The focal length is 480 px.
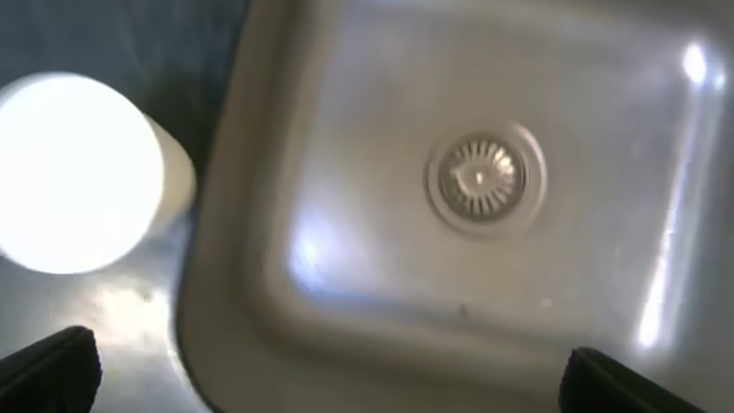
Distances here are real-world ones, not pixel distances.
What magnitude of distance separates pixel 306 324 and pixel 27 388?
0.710 ft

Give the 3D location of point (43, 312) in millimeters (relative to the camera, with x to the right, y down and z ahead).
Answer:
(-178, 59, 250)

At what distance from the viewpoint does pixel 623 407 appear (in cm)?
8.2

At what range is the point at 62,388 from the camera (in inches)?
3.20

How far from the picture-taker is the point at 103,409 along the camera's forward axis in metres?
0.26

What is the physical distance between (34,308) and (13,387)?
223mm

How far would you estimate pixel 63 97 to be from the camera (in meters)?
0.16

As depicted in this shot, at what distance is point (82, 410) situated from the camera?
0.292ft

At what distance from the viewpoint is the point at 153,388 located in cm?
25.7

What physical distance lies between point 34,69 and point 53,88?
0.11 metres

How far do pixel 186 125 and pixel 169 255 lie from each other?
72mm

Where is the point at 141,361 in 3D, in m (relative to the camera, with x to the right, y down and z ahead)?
(-0.124, 0.085, 0.256)

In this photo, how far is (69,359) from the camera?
0.273 ft

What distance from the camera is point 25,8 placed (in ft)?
0.79

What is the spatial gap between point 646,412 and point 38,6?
0.31m

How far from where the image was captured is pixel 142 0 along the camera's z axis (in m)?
0.25

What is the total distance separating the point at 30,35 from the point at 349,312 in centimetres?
23.7

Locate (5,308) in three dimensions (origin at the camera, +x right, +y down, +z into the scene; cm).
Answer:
(-19.9, 5.6, 24.8)
